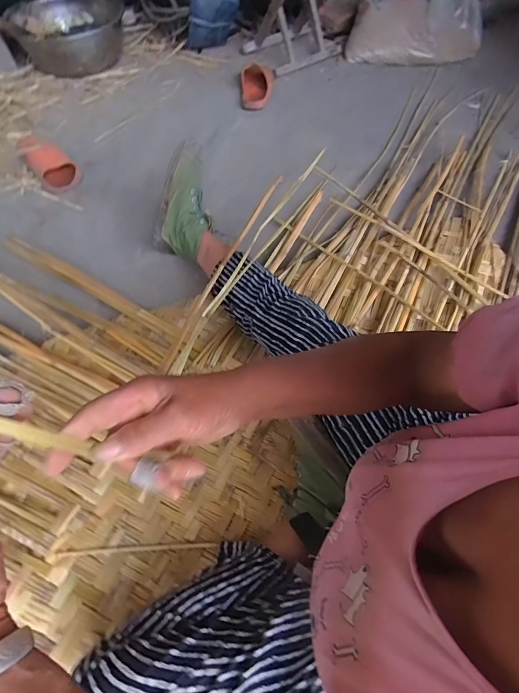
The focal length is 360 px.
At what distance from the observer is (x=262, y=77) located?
126.3 centimetres

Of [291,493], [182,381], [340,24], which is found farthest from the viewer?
[340,24]

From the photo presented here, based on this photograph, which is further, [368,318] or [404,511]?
[368,318]

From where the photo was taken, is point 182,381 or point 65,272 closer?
point 182,381

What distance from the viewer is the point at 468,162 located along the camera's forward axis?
1.05 meters

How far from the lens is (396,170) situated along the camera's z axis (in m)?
1.01

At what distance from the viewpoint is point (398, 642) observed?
0.23 metres

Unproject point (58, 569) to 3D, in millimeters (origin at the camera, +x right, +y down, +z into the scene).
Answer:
(-300, 335, 534)

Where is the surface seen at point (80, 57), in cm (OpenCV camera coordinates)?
(-61.8, -99.9, 132.1)

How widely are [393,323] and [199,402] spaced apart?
575 mm

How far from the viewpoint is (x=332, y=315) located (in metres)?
0.76

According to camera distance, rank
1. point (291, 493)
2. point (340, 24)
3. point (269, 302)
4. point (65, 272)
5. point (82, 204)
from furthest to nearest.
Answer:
point (340, 24), point (82, 204), point (65, 272), point (269, 302), point (291, 493)

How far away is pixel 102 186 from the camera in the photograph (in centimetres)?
102.9

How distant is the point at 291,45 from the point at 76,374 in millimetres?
1406

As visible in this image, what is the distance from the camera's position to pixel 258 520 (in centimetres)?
56.7

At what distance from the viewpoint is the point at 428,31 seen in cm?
139.2

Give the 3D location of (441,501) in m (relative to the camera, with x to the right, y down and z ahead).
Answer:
(0.136, 0.115, 0.255)

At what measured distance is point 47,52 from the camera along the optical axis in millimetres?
1291

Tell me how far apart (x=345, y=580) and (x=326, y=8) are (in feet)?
6.52

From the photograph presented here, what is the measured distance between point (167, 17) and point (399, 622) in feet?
6.30

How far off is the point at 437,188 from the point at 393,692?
39.82 inches

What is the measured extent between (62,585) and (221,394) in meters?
0.48

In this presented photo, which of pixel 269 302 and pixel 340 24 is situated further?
pixel 340 24
